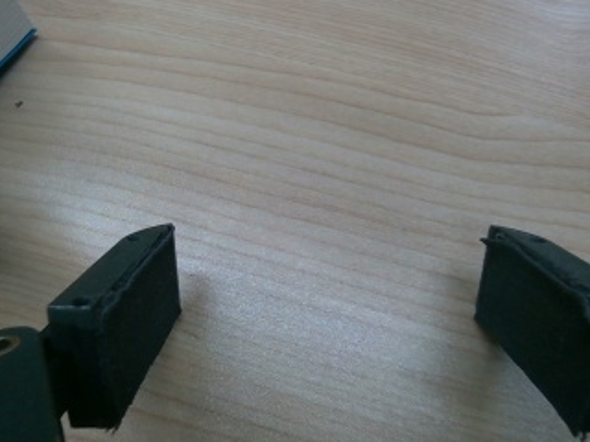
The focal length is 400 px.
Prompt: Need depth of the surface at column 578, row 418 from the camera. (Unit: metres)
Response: 0.063 metres

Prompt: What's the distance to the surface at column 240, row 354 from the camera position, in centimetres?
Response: 9.9 centimetres

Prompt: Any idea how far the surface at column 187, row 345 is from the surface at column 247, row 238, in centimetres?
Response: 3.2 centimetres

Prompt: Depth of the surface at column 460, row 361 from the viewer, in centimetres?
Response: 9.8 centimetres

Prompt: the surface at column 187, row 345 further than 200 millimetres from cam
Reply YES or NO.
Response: NO

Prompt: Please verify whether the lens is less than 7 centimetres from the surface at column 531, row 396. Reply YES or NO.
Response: NO

